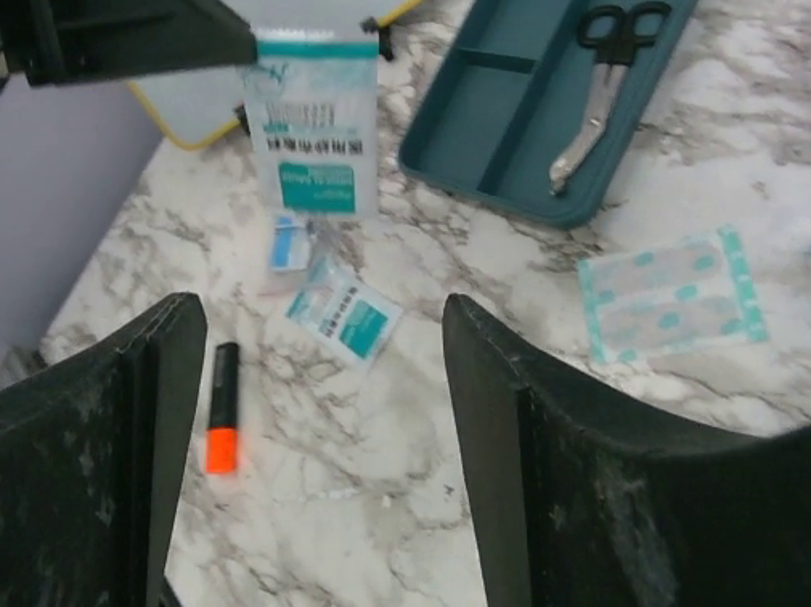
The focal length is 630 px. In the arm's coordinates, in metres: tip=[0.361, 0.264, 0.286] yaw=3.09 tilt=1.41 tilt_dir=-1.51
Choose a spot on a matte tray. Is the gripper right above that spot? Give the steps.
Matte tray: at (498, 113)
Where the gripper would land: (616, 454)
Gap right in the image ≈ -0.031 m
Gap up in the image ≈ 0.245 m
Image right, in the arm's axes = (cos(yaw), sin(yaw)) = (cos(3.09), sin(3.09)) = (-0.999, 0.052)
Image up, in the arm's axes = (-sin(yaw), cos(yaw)) = (-0.052, -0.999)
Move = gap right * image right + gap up * image up = -0.031 * (-0.999, 0.052) + 0.245 * (-0.052, -0.999) = (0.018, -0.246) m
Target = tip + move = (0.361, 0.264) + (0.018, -0.246) = (0.379, 0.018) m
Distance to move = sqrt(0.018^2 + (-0.246)^2) = 0.247 m
Lined up (within 0.02 m)? 0.247 >= 0.02, so no
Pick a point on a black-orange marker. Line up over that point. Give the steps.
Black-orange marker: at (220, 461)
Where the gripper would land: (616, 454)
Gap right in the image ≈ -0.294 m
Gap up in the image ≈ 0.024 m
Image right, in the arm's axes = (cos(yaw), sin(yaw)) = (cos(3.09), sin(3.09)) = (-0.999, 0.052)
Image up, in the arm's axes = (-sin(yaw), cos(yaw)) = (-0.052, -0.999)
Move = gap right * image right + gap up * image up = -0.294 * (-0.999, 0.052) + 0.024 * (-0.052, -0.999) = (0.292, -0.039) m
Target = tip + move = (0.361, 0.264) + (0.292, -0.039) = (0.653, 0.225) m
Distance to move = sqrt(0.292^2 + (-0.039)^2) = 0.295 m
Lined up to begin with (within 0.02 m)? 0.295 >= 0.02, so no
